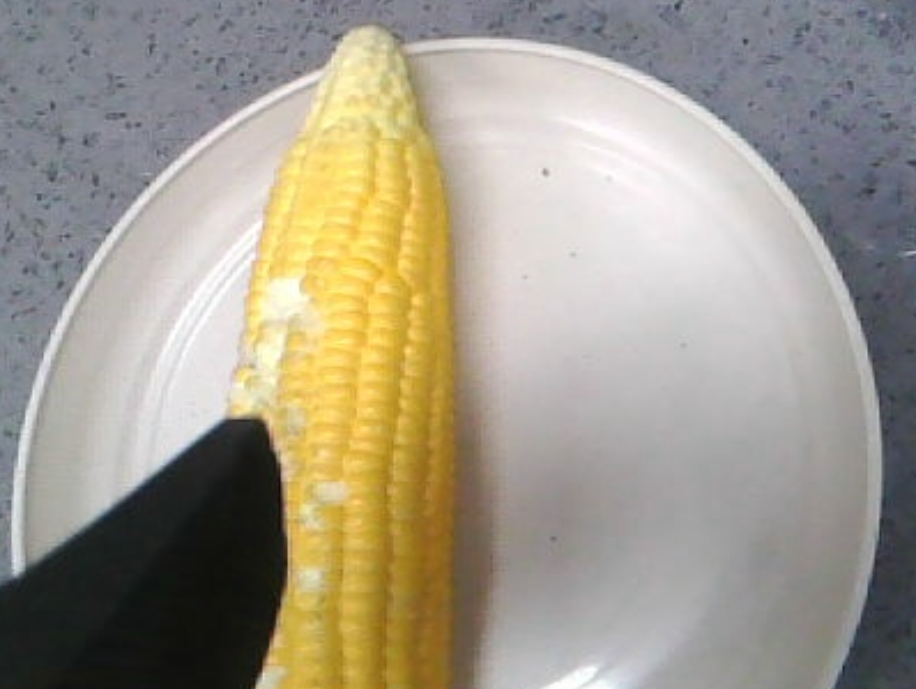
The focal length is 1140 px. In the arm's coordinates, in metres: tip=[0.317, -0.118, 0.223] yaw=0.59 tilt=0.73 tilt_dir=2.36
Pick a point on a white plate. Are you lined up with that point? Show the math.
White plate: pixel (670, 473)
Spot straight below the gripper: (709, 538)
Error right in the image ≈ -0.009 m
Error up in the image ≈ 0.014 m
Image right, in the arm's axes = (cos(yaw), sin(yaw)) = (cos(0.59), sin(0.59)) = (0.831, 0.556)
Image up, in the arm's axes = (-sin(yaw), cos(yaw)) = (-0.556, 0.831)
Move = error right × image right + error up × image up = -0.009 × (0.831, 0.556) + 0.014 × (-0.556, 0.831) = (-0.015, 0.007) m
Target = tip + move = (0.317, -0.118) + (-0.015, 0.007) = (0.302, -0.111) m
Length of the move = √((-0.015)² + 0.007²) = 0.017 m
Lined up (within 0.02 m)? 0.017 < 0.02, so yes
